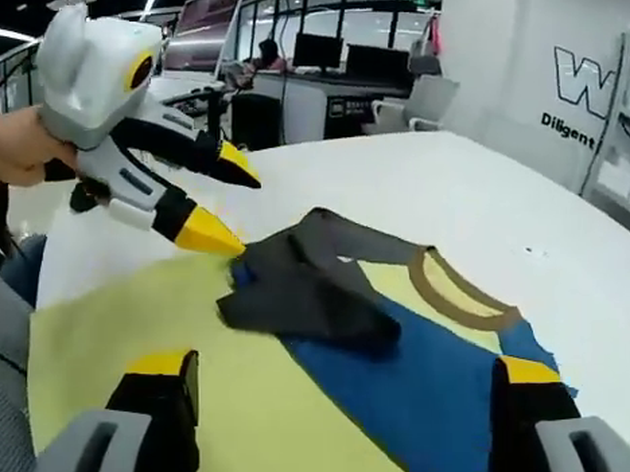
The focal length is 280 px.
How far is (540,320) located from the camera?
229 millimetres

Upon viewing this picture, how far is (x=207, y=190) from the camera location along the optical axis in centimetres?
39.6

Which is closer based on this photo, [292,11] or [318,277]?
[318,277]

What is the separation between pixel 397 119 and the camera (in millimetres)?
2075

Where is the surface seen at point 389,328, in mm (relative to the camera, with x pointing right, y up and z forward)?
(52, -67, 190)

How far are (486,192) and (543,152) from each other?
56.5 centimetres

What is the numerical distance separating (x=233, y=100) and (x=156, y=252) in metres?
2.486

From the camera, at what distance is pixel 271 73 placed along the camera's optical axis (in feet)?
7.699

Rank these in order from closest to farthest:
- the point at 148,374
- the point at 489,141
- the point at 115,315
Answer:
1. the point at 148,374
2. the point at 115,315
3. the point at 489,141

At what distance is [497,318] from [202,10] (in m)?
0.804

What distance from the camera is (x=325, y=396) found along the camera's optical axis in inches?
6.82

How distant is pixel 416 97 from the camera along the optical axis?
1.991 m

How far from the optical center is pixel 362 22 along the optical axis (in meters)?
3.118

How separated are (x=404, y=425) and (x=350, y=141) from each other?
2.008 ft

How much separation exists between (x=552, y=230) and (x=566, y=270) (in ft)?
0.447

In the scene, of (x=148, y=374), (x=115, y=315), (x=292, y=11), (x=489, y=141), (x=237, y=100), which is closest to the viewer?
(x=148, y=374)

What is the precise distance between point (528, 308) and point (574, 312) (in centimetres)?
8.6

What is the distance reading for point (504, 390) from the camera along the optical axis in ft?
0.236

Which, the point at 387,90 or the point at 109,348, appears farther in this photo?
the point at 387,90

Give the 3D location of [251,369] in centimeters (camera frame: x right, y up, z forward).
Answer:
(-4.7, -9.6, 18.5)

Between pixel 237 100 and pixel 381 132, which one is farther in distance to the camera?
pixel 237 100

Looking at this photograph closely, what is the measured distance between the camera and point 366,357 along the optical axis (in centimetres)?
19.8

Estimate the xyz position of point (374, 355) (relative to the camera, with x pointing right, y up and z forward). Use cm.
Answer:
(4.4, -9.1, 19.9)
